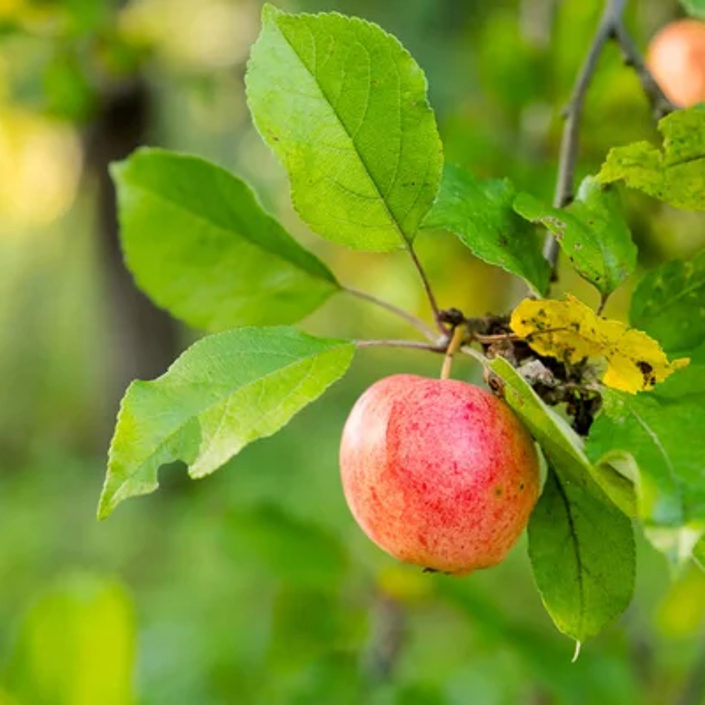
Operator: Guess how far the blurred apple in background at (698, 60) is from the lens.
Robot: around 717 mm
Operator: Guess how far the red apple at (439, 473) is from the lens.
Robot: around 482 mm
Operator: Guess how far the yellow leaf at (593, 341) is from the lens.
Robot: around 475 mm
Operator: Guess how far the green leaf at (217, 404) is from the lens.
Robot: around 475 mm
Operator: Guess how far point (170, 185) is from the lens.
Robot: around 585 mm
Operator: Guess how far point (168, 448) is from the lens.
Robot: around 468 mm
